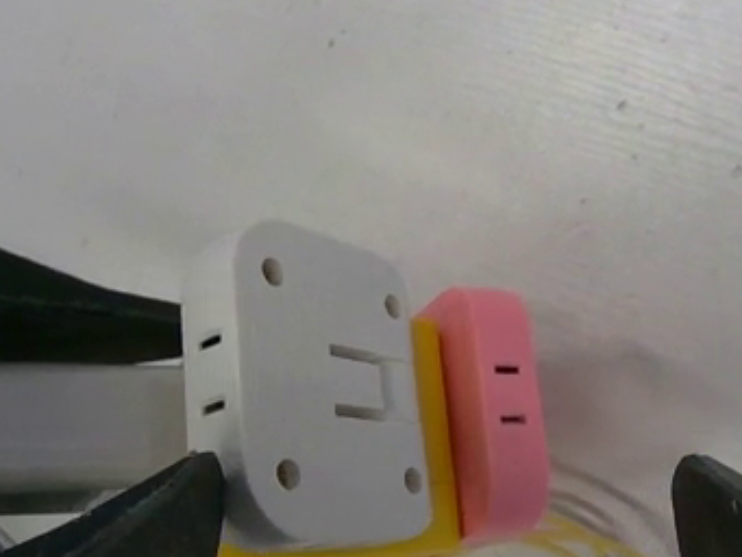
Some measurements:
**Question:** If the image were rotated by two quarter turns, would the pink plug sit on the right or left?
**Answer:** left

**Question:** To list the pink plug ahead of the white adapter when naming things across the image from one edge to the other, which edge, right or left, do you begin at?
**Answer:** right

